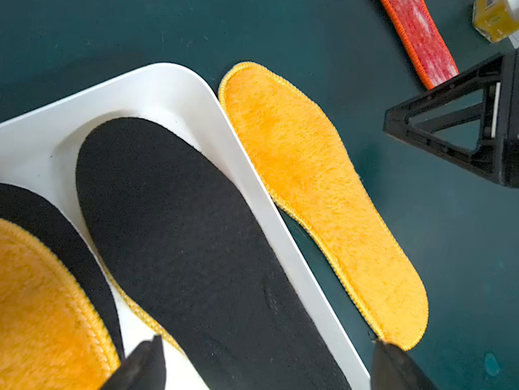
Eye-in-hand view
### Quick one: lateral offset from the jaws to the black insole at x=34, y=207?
Left: 11.0 centimetres.

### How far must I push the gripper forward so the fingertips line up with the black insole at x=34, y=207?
7.2 centimetres.

